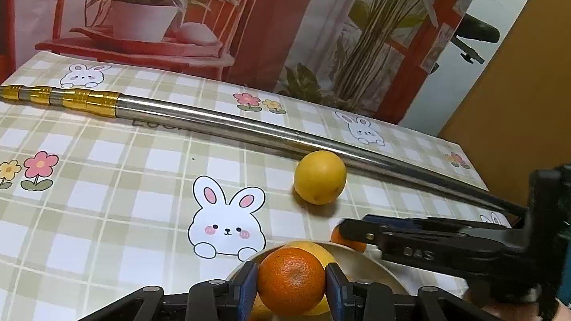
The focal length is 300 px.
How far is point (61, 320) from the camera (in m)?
0.16
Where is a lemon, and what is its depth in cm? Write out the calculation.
Position in the image: (321, 173)
Opposite edges: (320, 150), (320, 204)
Size in the image = 204 − 150 = 54 px
True size ≈ 5.6 cm
Depth = focal length × true size ÷ size in the image = 300 × 5.6 ÷ 54 = 31.1 cm
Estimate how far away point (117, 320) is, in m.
0.07
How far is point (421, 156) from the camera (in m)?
0.51
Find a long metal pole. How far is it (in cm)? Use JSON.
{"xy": [109, 104], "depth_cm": 28.8}
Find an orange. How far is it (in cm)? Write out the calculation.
Position in the image: (290, 274)
Opposite edges: (291, 247), (291, 315)
Size in the image = 315 − 247 = 68 px
True size ≈ 3.3 cm
Depth = focal length × true size ÷ size in the image = 300 × 3.3 ÷ 68 = 14.6 cm
